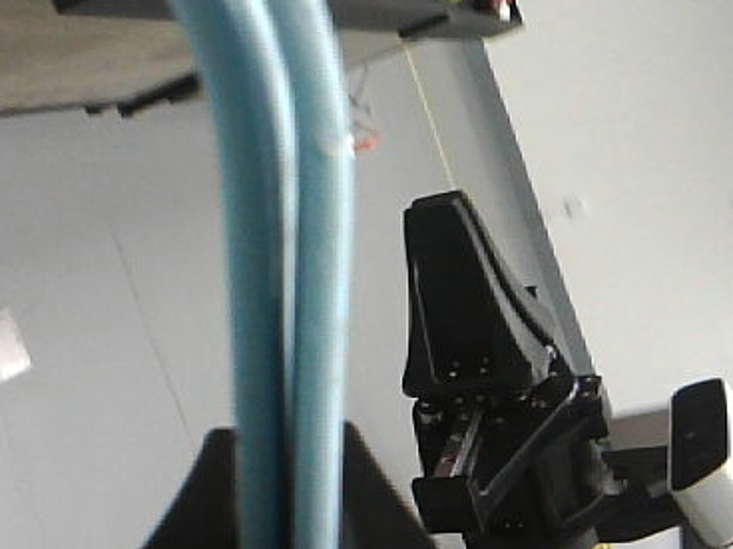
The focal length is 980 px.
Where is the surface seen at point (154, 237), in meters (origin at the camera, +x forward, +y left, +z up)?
(2.038, 0.446, 0.077)

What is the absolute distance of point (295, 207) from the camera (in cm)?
8.5

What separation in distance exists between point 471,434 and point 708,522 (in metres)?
0.081

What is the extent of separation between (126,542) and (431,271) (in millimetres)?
1456

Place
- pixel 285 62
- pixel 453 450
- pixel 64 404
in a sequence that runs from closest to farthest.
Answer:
pixel 285 62, pixel 453 450, pixel 64 404

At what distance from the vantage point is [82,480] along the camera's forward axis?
160.8 centimetres

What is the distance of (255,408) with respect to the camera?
3.55 inches

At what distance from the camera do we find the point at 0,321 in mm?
1536

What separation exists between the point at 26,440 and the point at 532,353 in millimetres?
1329

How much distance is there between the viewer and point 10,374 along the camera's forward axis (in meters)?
1.522

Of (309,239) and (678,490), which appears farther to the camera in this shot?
(678,490)

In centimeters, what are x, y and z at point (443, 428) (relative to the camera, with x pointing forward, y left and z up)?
(35.4, -2.7, -5.5)

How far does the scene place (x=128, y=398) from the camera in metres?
1.791

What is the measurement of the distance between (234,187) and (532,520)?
0.290 m

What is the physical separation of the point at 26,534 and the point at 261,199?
1518mm

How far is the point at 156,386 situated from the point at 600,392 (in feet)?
5.296

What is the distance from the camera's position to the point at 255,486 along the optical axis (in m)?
0.091

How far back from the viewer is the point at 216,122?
84mm

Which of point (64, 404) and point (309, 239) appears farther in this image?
point (64, 404)

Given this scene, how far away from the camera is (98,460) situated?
166.1 cm

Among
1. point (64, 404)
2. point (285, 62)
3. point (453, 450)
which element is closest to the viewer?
point (285, 62)

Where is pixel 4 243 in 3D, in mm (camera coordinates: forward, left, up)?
(1591, 600, 51)

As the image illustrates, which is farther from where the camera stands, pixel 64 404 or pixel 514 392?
pixel 64 404
